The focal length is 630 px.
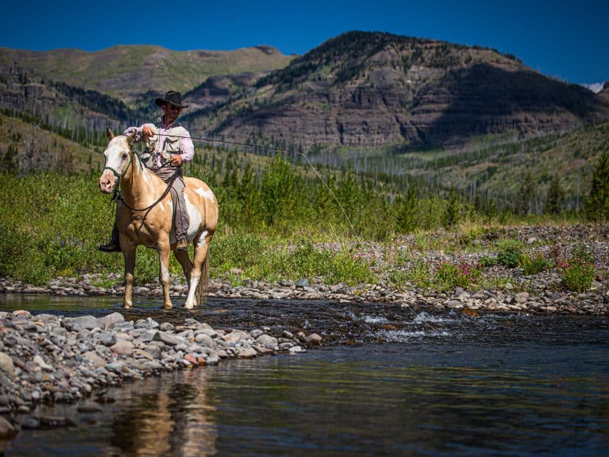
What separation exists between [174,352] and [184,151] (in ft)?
18.3

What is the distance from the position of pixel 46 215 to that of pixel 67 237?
3156 mm

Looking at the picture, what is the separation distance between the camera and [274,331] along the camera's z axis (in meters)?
11.7

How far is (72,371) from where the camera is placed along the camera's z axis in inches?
298

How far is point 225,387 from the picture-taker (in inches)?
304

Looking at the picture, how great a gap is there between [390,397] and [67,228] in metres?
17.9

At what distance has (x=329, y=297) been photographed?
18.3 metres

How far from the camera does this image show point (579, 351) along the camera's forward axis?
35.4ft

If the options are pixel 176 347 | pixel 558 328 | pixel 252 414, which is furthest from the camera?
pixel 558 328

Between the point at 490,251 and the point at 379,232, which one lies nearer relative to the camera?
the point at 490,251

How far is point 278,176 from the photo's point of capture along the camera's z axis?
37940 millimetres

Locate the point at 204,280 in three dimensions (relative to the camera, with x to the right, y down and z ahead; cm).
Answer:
(-237, 123, 1484)

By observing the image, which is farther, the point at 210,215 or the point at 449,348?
the point at 210,215

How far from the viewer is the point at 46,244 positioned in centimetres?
2140

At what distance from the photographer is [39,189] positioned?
2561 cm

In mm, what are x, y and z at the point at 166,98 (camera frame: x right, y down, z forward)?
(-3044, -2881, 13864)

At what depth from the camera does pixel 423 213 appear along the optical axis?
62481mm

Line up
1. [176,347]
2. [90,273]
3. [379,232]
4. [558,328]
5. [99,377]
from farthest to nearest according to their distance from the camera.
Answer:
[379,232] → [90,273] → [558,328] → [176,347] → [99,377]

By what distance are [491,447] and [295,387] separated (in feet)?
9.64

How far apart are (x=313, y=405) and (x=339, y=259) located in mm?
14751

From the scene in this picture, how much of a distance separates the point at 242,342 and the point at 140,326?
5.54ft

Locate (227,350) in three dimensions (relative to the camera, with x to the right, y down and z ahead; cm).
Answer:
(-123, 195, 1004)

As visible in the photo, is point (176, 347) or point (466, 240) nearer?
point (176, 347)
